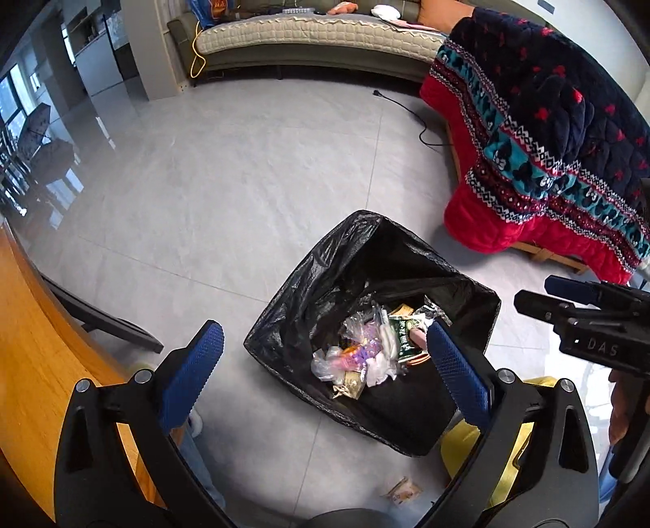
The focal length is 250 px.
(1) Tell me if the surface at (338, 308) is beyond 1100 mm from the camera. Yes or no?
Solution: No.
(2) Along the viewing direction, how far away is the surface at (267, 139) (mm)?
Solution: Approx. 875 mm.
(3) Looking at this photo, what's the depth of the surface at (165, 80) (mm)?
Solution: Approx. 1075 mm.
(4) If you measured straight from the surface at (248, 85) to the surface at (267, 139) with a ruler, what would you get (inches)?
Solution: Approx. 26.1 in.
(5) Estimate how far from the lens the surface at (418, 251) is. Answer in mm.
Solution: Approx. 412 mm.
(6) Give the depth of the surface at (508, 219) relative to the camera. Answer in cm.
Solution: Approx. 42.7 cm.
